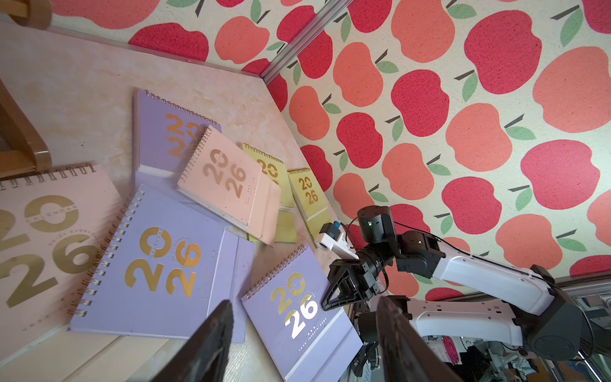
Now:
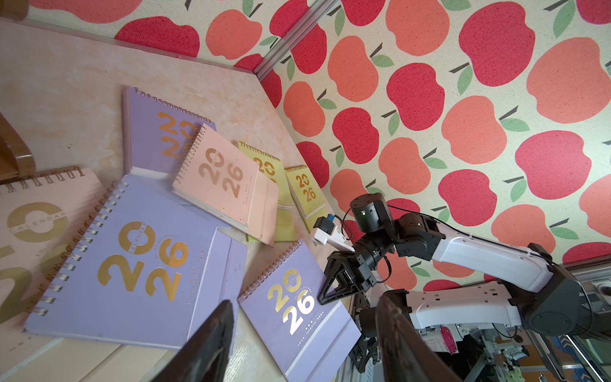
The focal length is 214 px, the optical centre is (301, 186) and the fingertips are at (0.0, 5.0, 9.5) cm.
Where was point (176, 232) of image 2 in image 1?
[189, 234]
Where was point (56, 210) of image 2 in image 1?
[69, 203]
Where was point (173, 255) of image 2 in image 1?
[187, 256]
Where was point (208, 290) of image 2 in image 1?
[220, 286]
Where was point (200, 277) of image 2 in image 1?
[212, 275]
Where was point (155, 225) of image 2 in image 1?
[170, 229]
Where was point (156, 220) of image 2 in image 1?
[170, 225]
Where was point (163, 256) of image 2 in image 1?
[179, 257]
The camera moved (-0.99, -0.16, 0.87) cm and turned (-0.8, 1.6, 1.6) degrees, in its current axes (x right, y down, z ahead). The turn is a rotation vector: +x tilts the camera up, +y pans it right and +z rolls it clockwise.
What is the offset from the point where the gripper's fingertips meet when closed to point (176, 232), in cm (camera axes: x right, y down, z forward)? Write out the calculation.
Match in image 1: (189, 234)
Lens distortion: small
With the camera's turn undone = (189, 234) rotated by (0.8, -1.6, -1.6) degrees = (183, 235)
Disparity in x = 183 - 176 = 7 px, too small to triangulate
Depth ~ 28.5 cm
Right of the camera ~ -16.7 cm
Down from the camera ~ 5.7 cm
From the fingertips = (right, down, depth) - fingertips = (-16.7, 5.7, 28.5) - (0.0, 5.0, 9.5) = (-16.7, 0.7, 19.0) cm
Between the fingers? no
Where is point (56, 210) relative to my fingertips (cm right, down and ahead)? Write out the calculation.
Match in image 1: (69, 203)
Lens distortion: small
With the camera's turn undone = (69, 203) rotated by (0.8, -1.6, -1.6) degrees = (56, 207)
Disparity in y = 207 - 210 = -3 px, too small to triangulate
Depth ~ 21.0 cm
Right of the camera ~ -24.1 cm
Down from the camera ~ 2.2 cm
From the fingertips = (right, down, depth) - fingertips = (-24.1, 2.2, 21.0) - (0.0, 5.0, 9.5) = (-24.1, -2.8, 11.5) cm
Between the fingers? no
